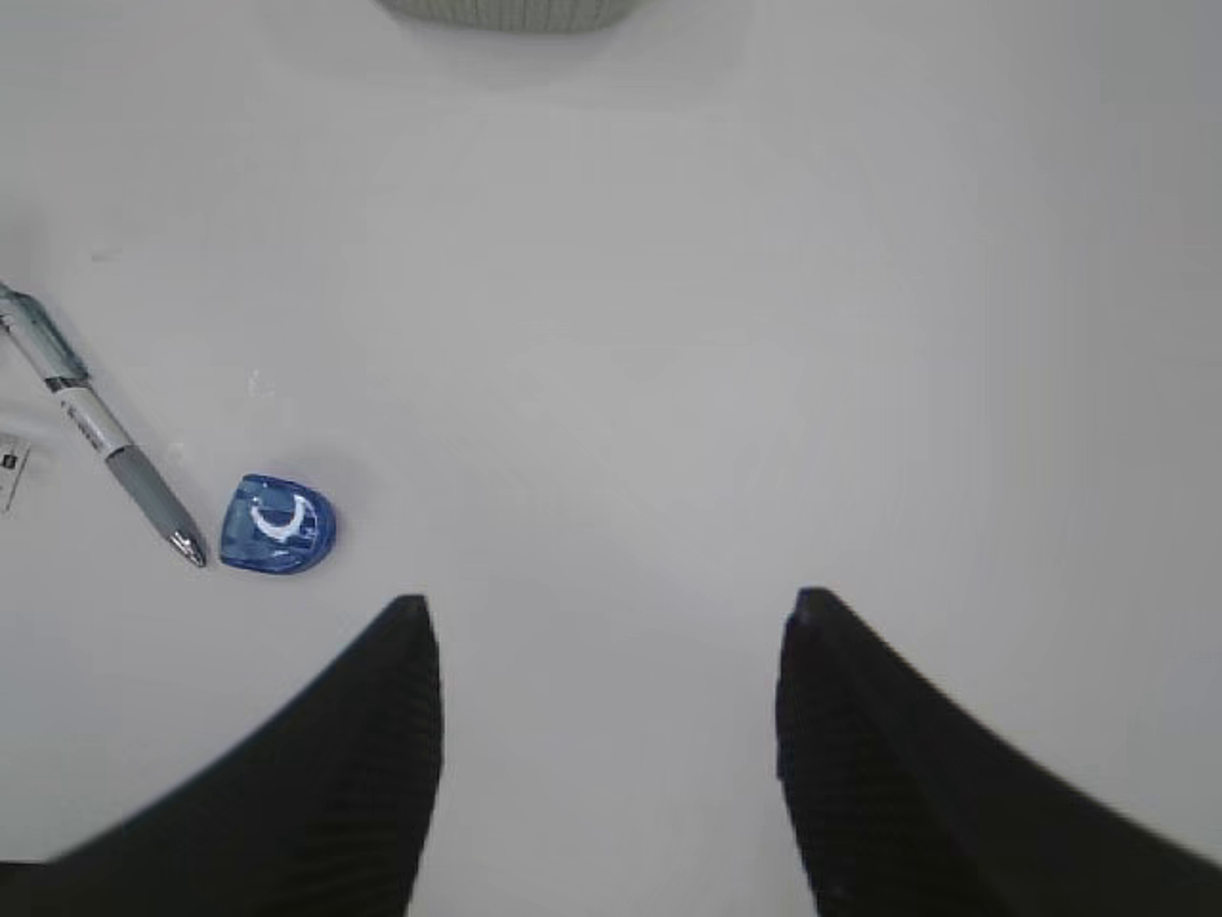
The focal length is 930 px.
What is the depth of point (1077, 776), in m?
0.395
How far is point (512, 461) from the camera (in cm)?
39.3
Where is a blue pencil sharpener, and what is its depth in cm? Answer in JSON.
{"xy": [277, 530], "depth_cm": 35.9}
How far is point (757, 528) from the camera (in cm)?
39.9
